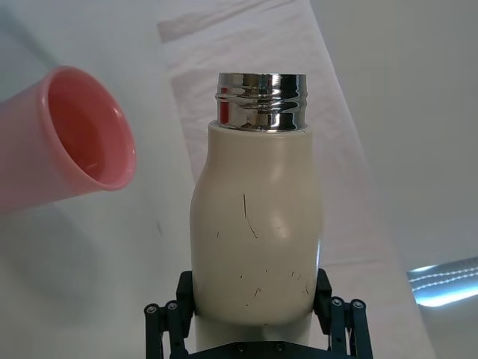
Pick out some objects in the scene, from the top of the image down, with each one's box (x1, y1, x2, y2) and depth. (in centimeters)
white cloth: [158, 0, 435, 359]; 63.3 cm
pink plastic cup: [0, 67, 136, 212]; 17.6 cm
shiny silver object: [216, 73, 307, 132]; 10.5 cm
shiny silver object: [407, 257, 478, 307]; 67.1 cm

